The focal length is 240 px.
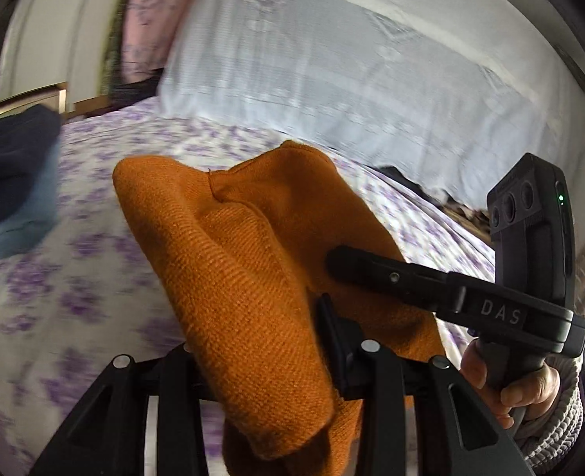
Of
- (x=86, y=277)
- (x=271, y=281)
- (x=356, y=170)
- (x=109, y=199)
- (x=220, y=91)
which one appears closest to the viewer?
(x=271, y=281)

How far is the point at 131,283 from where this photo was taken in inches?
5.91

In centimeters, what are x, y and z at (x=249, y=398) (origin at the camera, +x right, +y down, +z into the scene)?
(-1.2, 4.8, 6.0)

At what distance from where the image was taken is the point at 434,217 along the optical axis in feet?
1.98

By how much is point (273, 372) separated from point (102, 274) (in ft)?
0.53

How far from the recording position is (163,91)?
24.92 inches

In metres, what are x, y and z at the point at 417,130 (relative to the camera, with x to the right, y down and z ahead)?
(0.442, -0.378, 0.706)

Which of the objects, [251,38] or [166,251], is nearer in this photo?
[166,251]

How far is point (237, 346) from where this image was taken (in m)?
0.07

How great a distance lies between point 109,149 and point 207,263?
1.337 ft

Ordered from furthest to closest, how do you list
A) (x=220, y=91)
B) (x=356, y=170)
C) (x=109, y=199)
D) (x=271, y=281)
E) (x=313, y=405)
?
1. (x=220, y=91)
2. (x=356, y=170)
3. (x=109, y=199)
4. (x=271, y=281)
5. (x=313, y=405)

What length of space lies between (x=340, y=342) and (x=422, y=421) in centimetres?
4.4

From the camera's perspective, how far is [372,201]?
482mm

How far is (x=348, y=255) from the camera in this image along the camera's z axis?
13.4 cm

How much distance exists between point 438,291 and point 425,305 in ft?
0.03

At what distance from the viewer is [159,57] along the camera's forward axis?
0.71 meters

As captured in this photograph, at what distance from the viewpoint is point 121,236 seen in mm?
182

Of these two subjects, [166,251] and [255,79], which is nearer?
[166,251]

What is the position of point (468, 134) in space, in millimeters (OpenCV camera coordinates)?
(645, -377, 640)

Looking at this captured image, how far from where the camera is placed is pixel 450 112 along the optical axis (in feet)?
2.08

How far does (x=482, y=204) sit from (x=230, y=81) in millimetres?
1032

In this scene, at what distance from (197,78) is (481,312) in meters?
0.91

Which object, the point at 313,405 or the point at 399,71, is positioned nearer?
the point at 313,405
